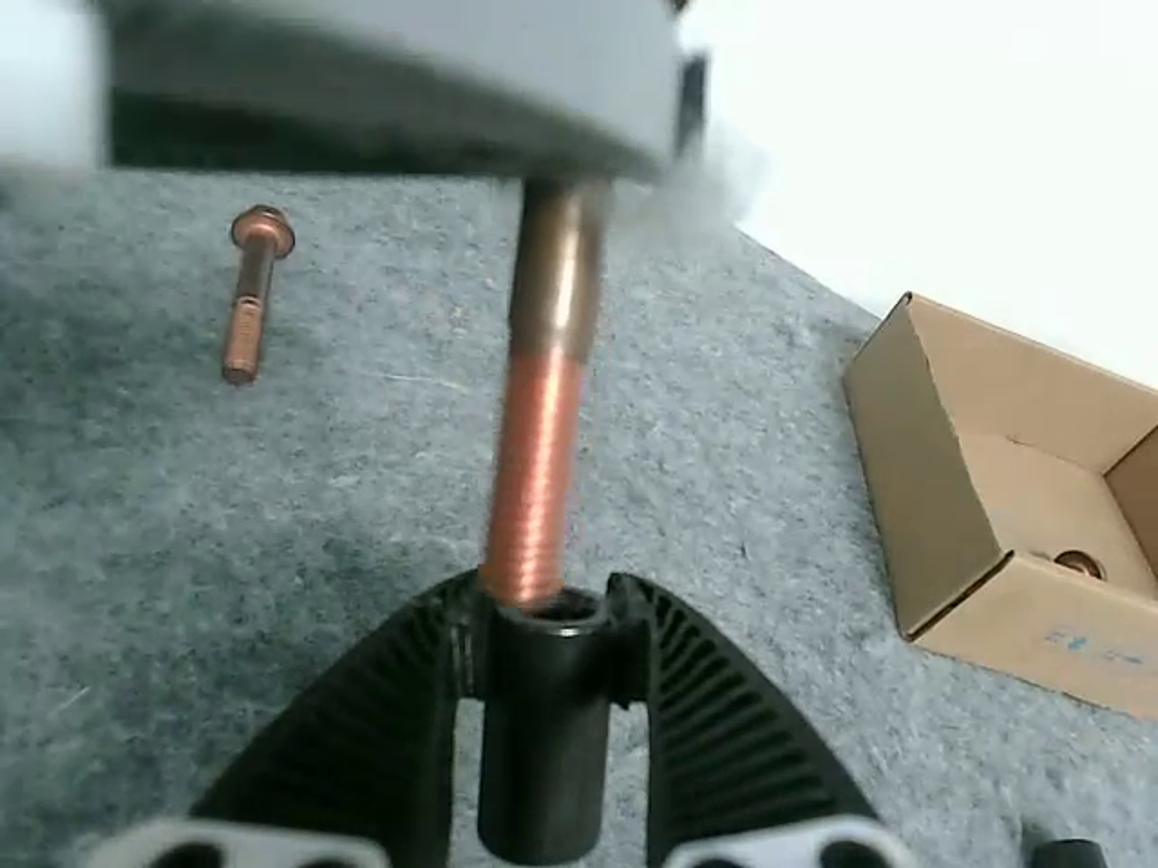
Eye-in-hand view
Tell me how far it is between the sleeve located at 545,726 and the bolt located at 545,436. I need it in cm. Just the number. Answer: 3.9
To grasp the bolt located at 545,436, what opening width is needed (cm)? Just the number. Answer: 1.0
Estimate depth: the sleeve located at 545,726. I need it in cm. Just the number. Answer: 11.1
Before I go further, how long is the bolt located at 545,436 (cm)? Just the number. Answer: 5.6
